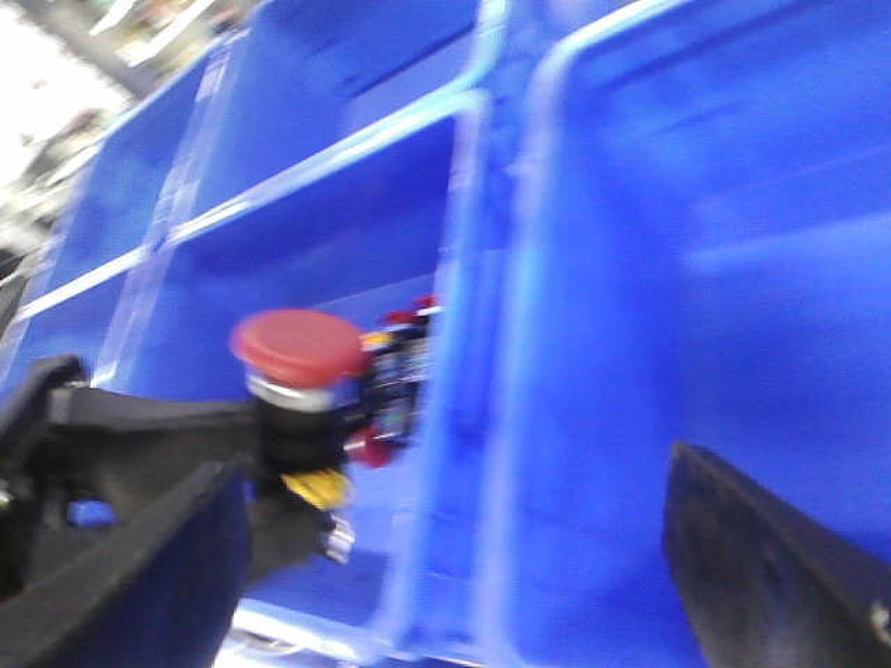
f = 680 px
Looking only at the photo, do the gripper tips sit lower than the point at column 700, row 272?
Yes.
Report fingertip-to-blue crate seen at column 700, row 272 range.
The blue crate seen at column 700, row 272 lies roughly 374 mm from the fingertips.
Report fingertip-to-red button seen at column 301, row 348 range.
The red button seen at column 301, row 348 lies roughly 89 mm from the fingertips.
